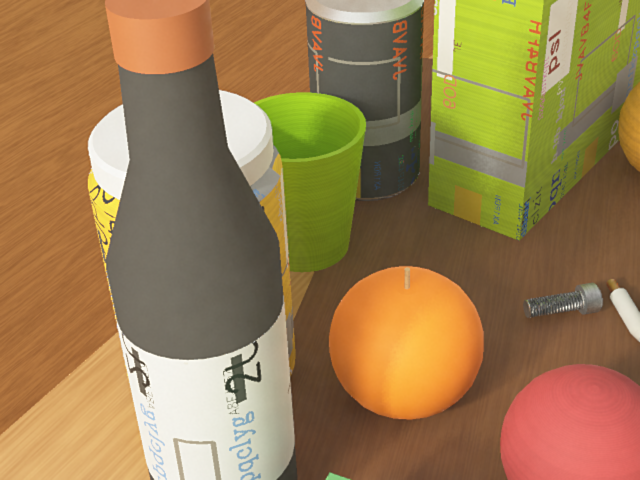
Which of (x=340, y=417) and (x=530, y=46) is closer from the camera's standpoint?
(x=340, y=417)

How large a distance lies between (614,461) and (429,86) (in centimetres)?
39.9

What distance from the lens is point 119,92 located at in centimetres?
86.7

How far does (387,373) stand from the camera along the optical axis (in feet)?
1.414

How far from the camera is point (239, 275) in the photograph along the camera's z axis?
0.328 m

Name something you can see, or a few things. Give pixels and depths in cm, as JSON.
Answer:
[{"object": "bolt", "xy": [566, 302], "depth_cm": 51.4}, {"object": "can", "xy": [374, 80], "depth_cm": 55.8}]

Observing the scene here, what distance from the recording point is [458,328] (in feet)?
1.431

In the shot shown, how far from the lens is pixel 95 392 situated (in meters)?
0.490

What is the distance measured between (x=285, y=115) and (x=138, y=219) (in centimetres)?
25.2

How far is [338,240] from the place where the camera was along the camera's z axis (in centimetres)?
55.3

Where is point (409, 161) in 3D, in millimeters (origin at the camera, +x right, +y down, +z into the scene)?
(53, -47, 603)

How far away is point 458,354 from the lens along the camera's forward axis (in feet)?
1.425

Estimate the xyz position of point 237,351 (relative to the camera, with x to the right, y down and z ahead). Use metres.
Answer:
(-0.028, 0.038, 0.342)

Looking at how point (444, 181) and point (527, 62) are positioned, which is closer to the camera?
point (527, 62)

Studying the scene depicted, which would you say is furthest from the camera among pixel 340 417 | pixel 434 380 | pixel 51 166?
pixel 51 166

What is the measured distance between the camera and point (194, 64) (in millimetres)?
294

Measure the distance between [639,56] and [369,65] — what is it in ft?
0.617

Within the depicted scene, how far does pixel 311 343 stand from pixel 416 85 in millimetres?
166
